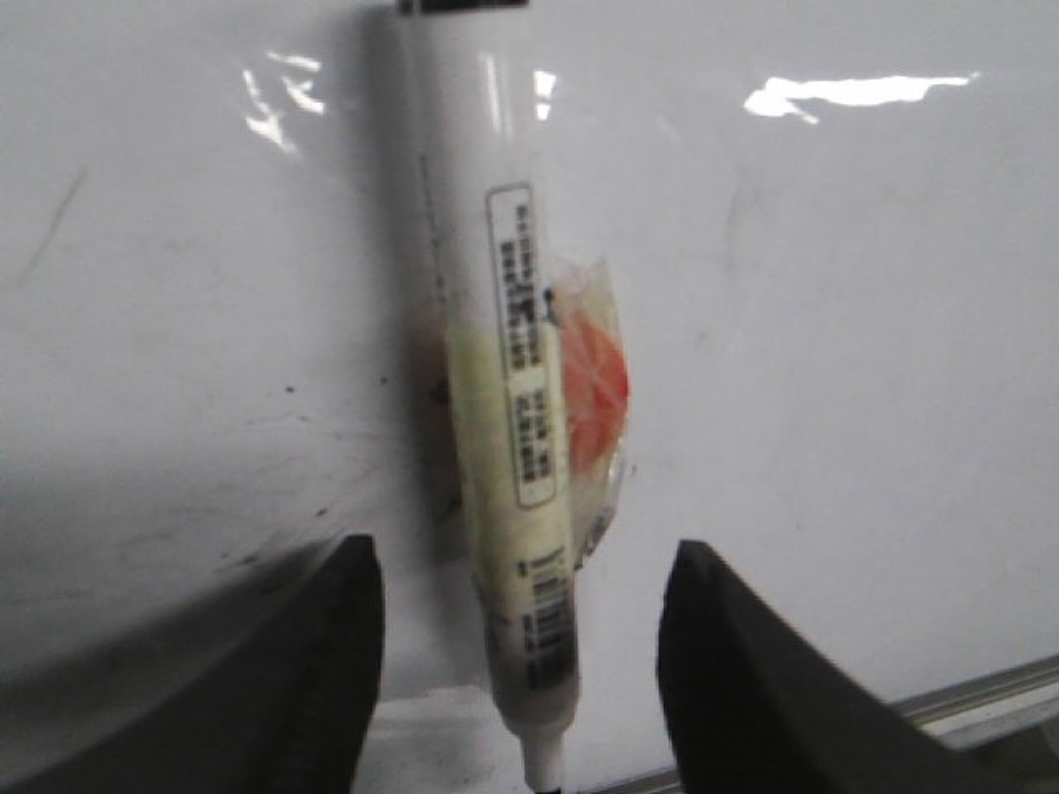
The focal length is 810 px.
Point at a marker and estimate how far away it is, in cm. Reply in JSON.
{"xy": [469, 48], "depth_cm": 8.9}
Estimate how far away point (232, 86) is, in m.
0.100
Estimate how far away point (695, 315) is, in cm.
13.7
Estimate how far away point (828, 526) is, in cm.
16.9
